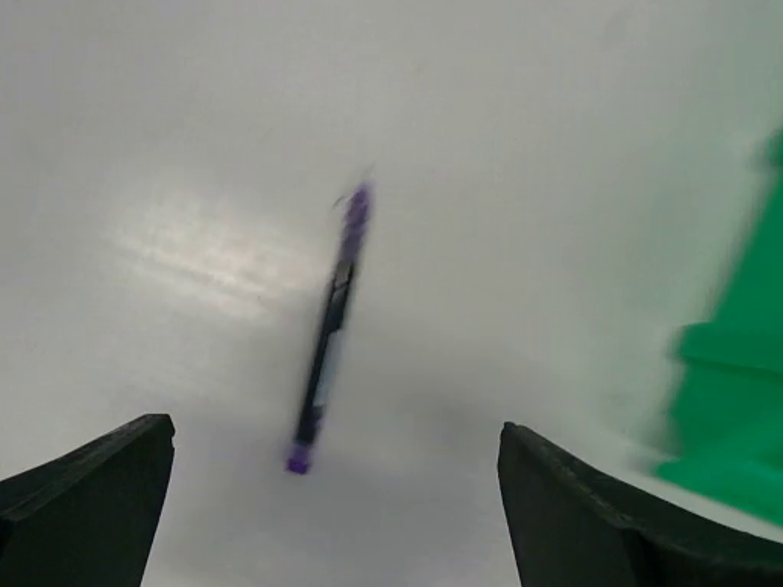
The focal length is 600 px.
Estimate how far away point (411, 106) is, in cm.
25.7
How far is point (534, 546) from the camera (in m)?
0.117
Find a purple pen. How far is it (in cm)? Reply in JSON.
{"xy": [360, 203], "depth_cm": 25.5}
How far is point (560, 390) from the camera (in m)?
0.268
